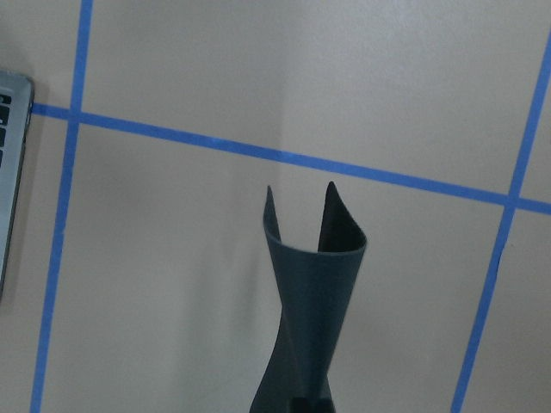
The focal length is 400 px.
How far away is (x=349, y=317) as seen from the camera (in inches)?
14.51

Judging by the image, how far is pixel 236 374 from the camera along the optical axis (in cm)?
37.7

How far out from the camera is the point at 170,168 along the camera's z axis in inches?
13.93

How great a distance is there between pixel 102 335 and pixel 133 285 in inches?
2.29

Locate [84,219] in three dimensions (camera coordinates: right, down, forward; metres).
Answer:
(-0.173, 0.013, 0.360)

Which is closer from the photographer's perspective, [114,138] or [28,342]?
[114,138]

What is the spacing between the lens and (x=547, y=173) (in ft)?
1.150

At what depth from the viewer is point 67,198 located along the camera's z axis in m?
0.358

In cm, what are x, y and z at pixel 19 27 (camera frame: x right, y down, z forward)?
(-22.1, -15.4, 34.1)

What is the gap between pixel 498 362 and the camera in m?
0.373

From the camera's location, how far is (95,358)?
0.376 metres

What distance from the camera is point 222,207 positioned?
1.172 feet

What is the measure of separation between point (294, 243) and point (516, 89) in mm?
235

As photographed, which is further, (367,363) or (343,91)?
(367,363)

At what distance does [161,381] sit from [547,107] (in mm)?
430

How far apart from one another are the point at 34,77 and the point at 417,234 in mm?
366

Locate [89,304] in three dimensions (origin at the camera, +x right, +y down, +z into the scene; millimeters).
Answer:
(-174, 92, 370)

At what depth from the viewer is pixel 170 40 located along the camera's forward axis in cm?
34.0

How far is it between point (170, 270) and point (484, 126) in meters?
0.308

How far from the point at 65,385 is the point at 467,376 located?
0.383 metres

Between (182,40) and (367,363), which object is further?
(367,363)
